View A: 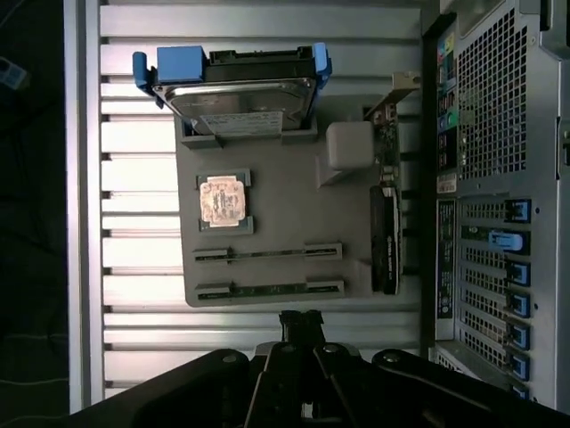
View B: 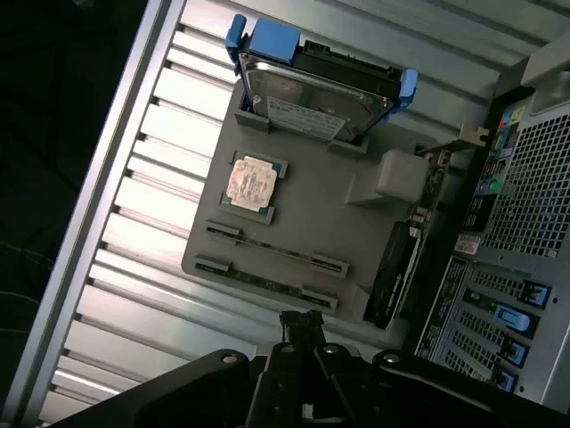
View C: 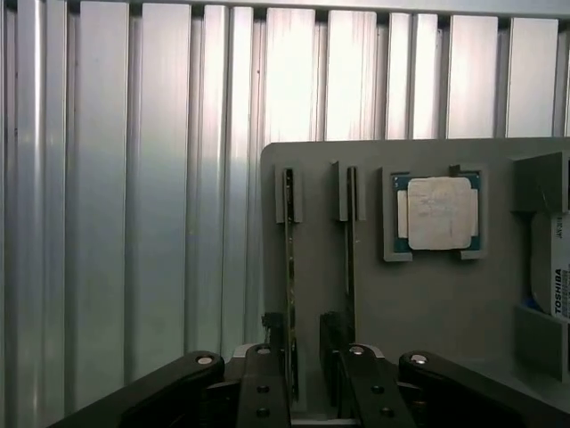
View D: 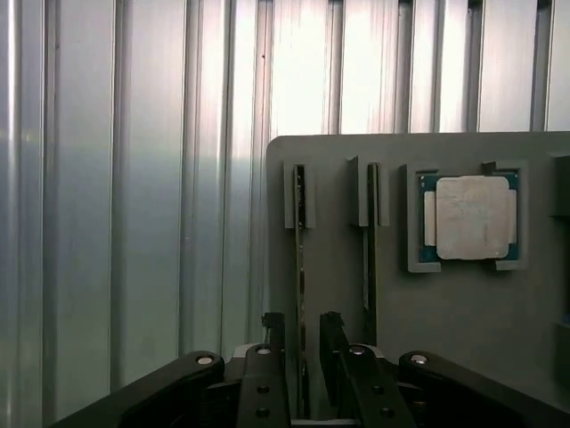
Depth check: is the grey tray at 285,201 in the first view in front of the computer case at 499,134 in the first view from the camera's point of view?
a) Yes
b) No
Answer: b
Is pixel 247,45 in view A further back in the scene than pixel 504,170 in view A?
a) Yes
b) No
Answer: a
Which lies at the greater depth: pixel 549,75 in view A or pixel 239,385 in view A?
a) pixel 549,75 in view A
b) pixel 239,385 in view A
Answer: a
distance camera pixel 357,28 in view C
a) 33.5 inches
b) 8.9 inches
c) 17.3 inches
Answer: b
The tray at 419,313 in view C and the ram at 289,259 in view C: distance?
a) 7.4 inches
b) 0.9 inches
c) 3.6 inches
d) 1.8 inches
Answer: c
